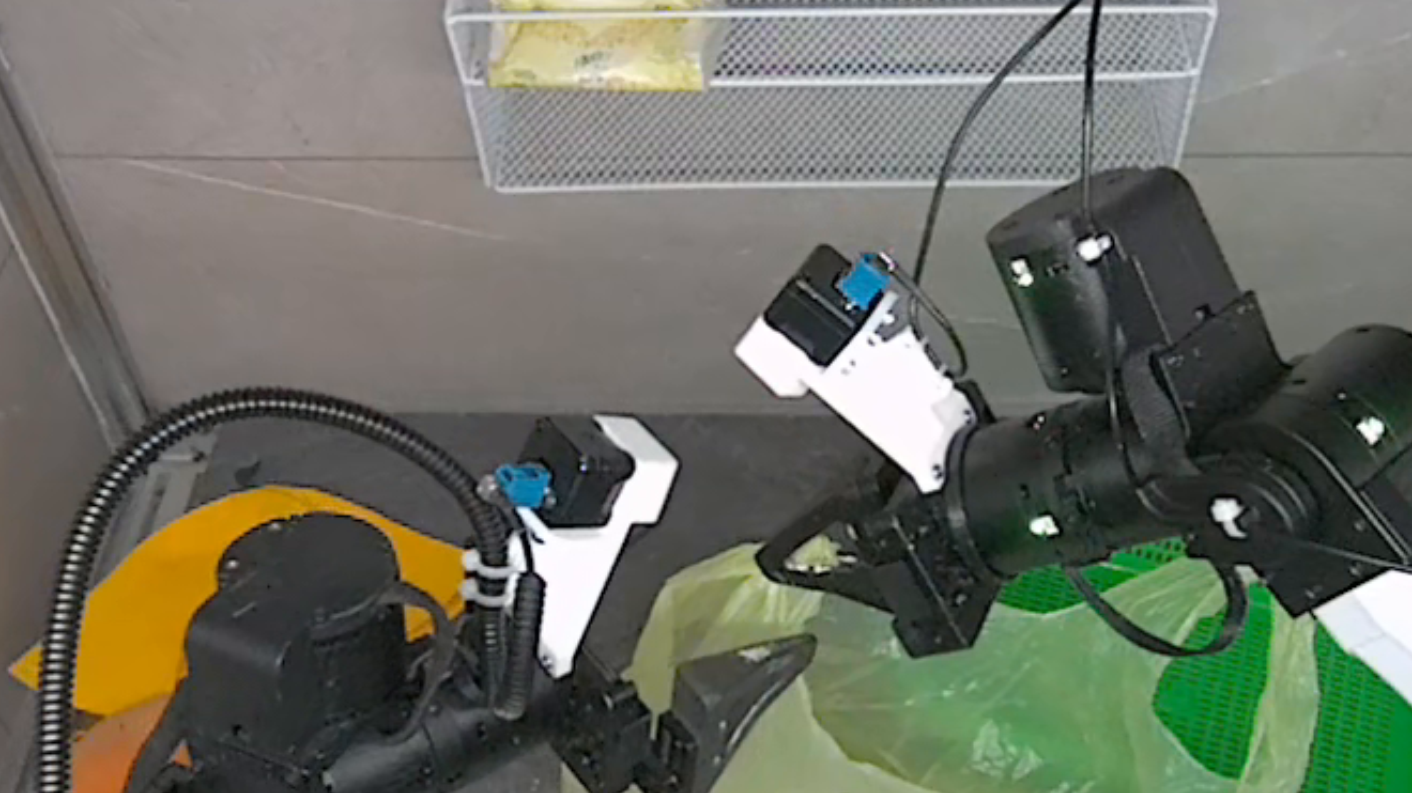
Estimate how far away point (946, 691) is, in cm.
88.2
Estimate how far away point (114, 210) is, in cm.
112.5
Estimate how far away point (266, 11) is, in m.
0.998
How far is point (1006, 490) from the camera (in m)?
0.561
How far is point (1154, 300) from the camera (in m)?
0.493
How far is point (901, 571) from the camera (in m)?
0.562
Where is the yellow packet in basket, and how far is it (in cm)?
(542, 35), 88.0 cm
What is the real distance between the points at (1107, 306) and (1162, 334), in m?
0.023
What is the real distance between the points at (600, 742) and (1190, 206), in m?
0.280
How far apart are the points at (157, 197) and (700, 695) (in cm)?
76.2
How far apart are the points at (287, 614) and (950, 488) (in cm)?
23.6
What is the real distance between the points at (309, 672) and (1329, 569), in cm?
31.6
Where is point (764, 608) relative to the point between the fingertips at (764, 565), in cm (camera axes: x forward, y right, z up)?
0.7, 0.0, -1.8
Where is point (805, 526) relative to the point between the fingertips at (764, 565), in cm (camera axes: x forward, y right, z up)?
-3.4, 1.7, 1.6
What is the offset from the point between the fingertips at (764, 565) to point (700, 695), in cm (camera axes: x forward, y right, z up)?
-9.0, -2.1, -4.6
